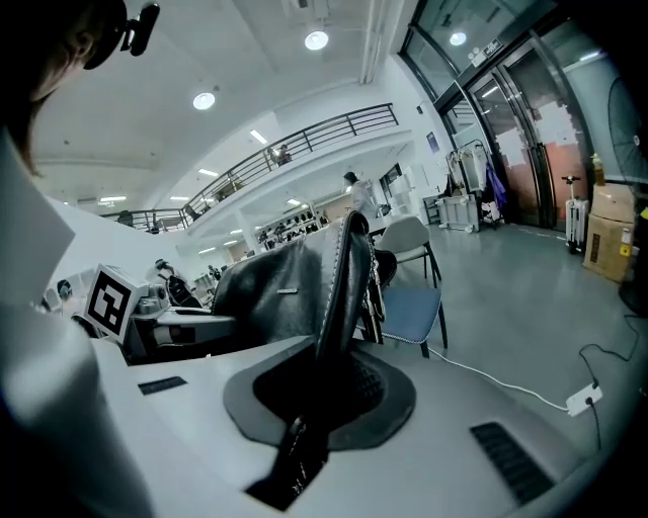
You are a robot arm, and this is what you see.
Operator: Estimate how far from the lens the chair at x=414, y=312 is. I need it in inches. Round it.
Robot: 26 in
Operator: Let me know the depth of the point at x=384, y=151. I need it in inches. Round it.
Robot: 147 in
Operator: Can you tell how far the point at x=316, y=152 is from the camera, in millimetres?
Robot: 3420 mm
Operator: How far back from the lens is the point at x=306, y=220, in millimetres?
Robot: 4492 mm
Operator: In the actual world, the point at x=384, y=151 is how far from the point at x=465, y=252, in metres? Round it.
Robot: 3.73 m
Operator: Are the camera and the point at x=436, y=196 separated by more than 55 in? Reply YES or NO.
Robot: YES
